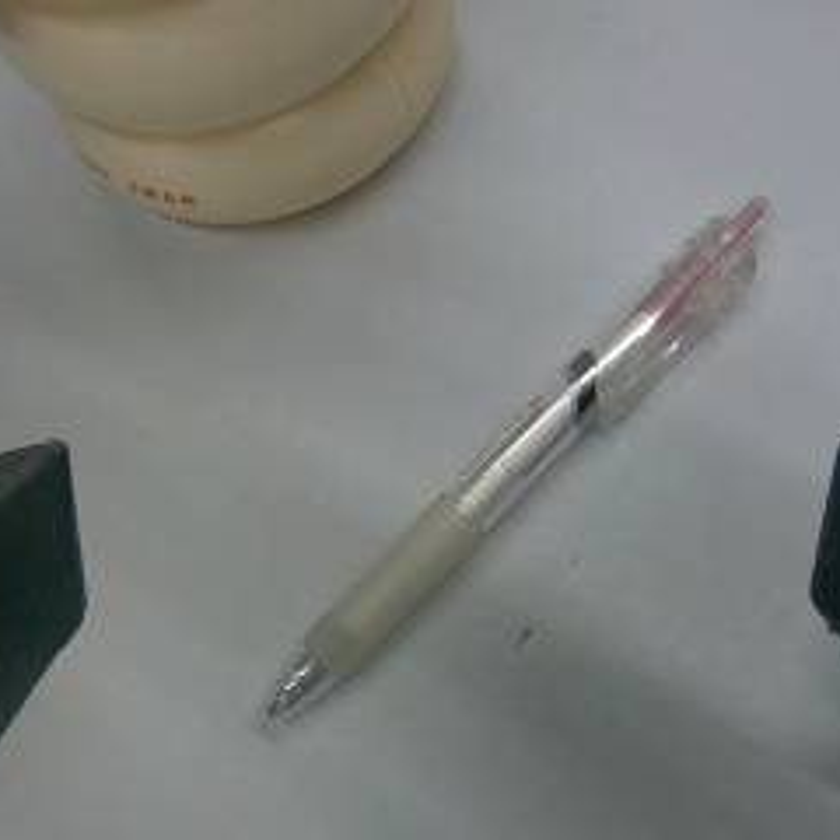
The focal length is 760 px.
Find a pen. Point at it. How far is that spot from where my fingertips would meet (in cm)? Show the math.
Where the fingertips would meet: at (432, 477), depth ≈ 11.2 cm
Pen: at (624, 362), depth ≈ 15.8 cm
Ahead = object depth - fingertip depth = 15.8 - 11.2 = 4.6 cm
Right of the fingertips ≈ 4.4 cm
Down from the fingertips ≈ -2.1 cm
Straight-line distance = √(ahead² + right² + down²) = √(4.6² + 4.4² + (-2.1)²) = 6.7 cm
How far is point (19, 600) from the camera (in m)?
0.076
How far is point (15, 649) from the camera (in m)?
0.076
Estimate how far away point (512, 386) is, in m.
0.164
